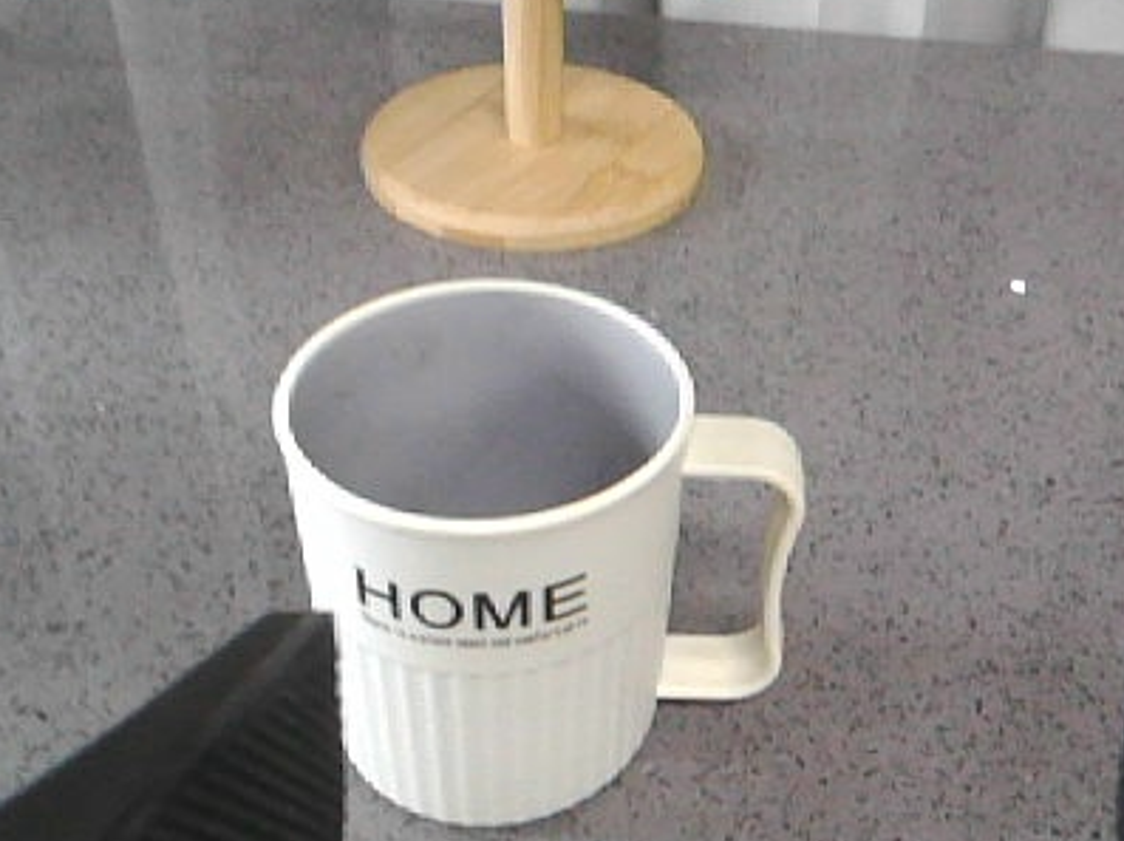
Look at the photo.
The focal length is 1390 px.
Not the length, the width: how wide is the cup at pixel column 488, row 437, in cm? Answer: It's about 10.1 cm across.
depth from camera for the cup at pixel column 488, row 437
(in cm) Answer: The depth is 33.6 cm.
